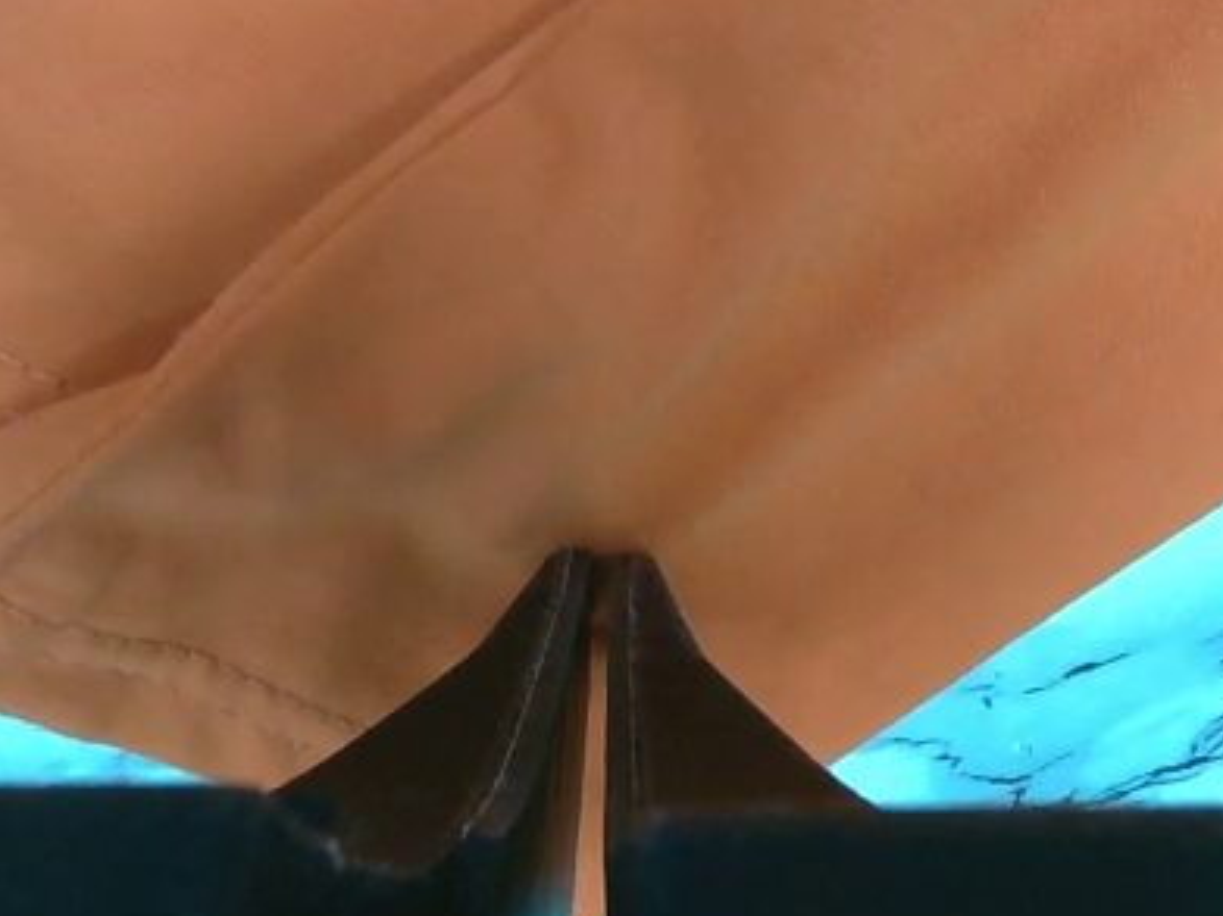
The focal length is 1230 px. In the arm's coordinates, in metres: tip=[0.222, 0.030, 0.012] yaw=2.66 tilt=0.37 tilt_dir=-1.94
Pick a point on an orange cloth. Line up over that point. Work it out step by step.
Orange cloth: at (336, 139)
Spot straight below the gripper: (601, 573)
Gap right in the image ≈ -0.025 m
Gap up in the image ≈ 0.056 m
Image right, in the arm's axes = (cos(yaw), sin(yaw)) = (cos(2.66), sin(2.66)) = (-0.886, 0.463)
Image up, in the arm's axes = (-sin(yaw), cos(yaw)) = (-0.463, -0.886)
Move = gap right · image right + gap up · image up = -0.025 · (-0.886, 0.463) + 0.056 · (-0.463, -0.886) = (-0.004, -0.061) m
Goal = tip + move = (0.222, 0.030) + (-0.004, -0.061) = (0.218, -0.031) m
Length of the move = √((-0.004)² + (-0.061)²) = 0.061 m
Lined up to begin with (within 0.02 m)? 0.061 ≥ 0.02, so no
